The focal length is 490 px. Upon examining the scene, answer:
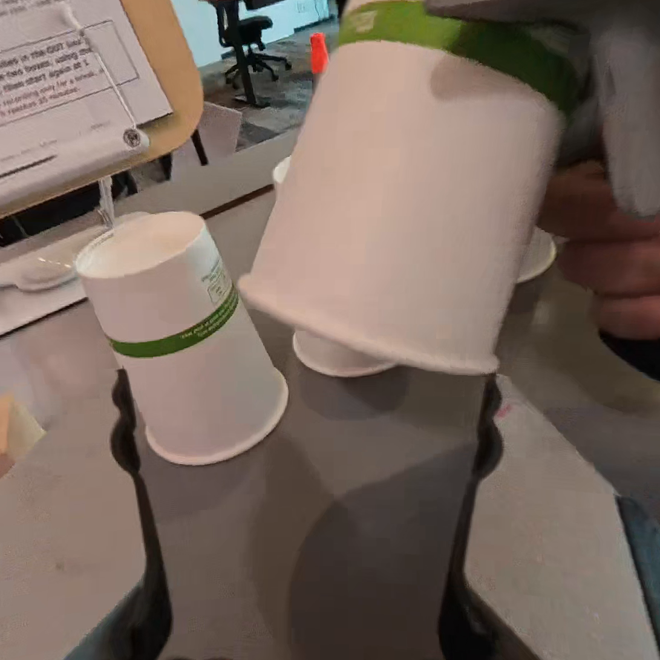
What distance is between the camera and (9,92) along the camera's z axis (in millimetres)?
364

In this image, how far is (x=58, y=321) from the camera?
423mm

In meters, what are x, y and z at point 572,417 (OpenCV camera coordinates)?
(0.118, 0.047, 0.242)

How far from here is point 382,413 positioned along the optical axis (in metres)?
0.27

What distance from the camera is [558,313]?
1.018ft

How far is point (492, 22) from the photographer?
11.6 cm

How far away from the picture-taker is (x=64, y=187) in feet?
1.26

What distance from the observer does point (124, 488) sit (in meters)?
0.08

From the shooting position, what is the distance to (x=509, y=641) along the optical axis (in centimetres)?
5.9

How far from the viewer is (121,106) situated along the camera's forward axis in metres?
0.39
